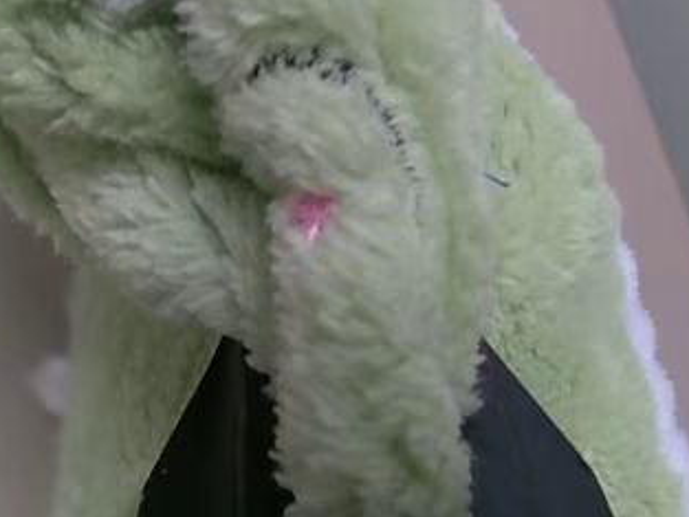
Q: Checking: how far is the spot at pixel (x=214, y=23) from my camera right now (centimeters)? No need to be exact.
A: 6 centimeters
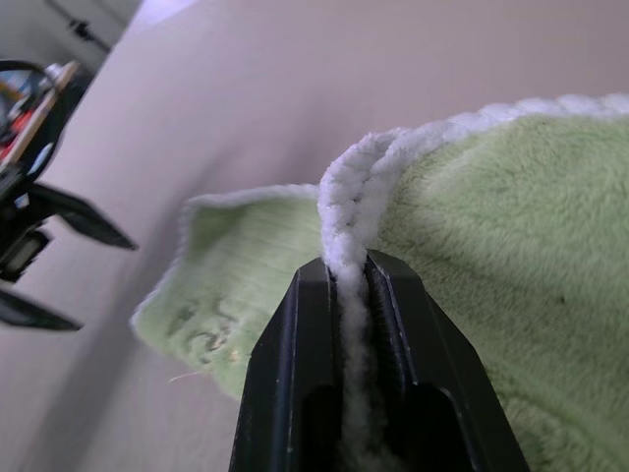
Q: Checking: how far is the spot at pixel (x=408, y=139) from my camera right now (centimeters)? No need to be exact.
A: 12 centimeters
